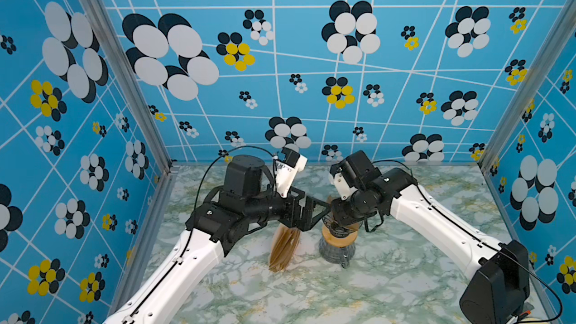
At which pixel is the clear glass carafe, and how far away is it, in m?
(343, 255), 0.901 m
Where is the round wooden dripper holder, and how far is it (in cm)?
(339, 242), 90.1 cm
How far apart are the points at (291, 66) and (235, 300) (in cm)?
68.7
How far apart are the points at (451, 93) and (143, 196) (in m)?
1.070
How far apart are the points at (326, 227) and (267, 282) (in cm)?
24.5
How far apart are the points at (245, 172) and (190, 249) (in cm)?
14.8
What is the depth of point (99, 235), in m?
0.890
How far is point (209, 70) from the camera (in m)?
0.986
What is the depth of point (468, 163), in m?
1.255
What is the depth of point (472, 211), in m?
1.091
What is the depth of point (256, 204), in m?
0.612
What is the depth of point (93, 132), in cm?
86.3
